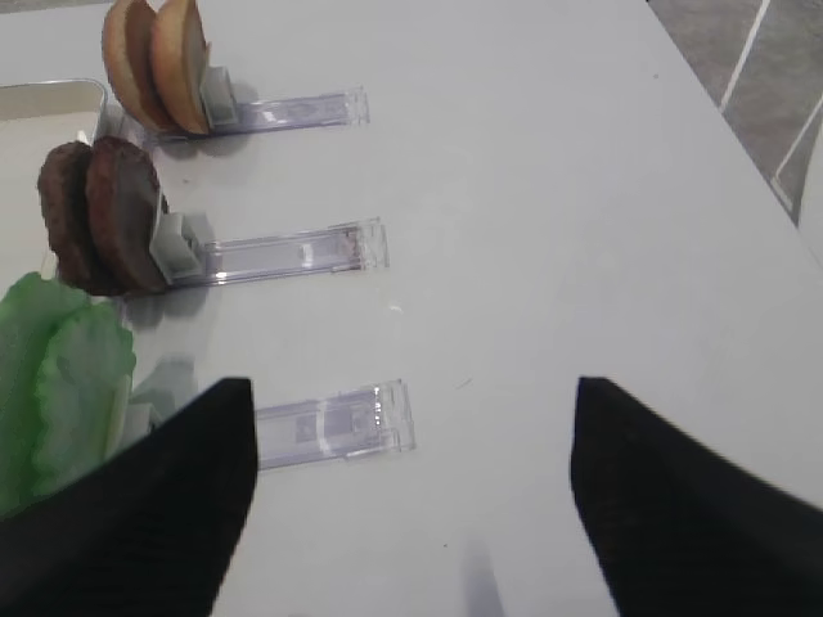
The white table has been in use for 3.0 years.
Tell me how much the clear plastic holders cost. I can't tell their price from the photo.
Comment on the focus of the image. The table and food items are fairly clear, while the dark gripper fingers in the foreground are blurry.
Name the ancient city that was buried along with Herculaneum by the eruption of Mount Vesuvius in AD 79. The city was Pompeii.
In image space from the wrist cam, does the gripper go up or down toward the bun halves seen at (158, 62)? Up.
Distance, please: fingertips to the meat patties seen at (97, 212). [centimetres] Around 27 centimeters.
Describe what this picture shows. Bun pieces, brown patties and green lettuce-like pieces stand upright in clear plastic holders on a white table, with two dark, blurry gripper fingers in the foreground.
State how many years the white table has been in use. The white table has been in use for 3.0 years.
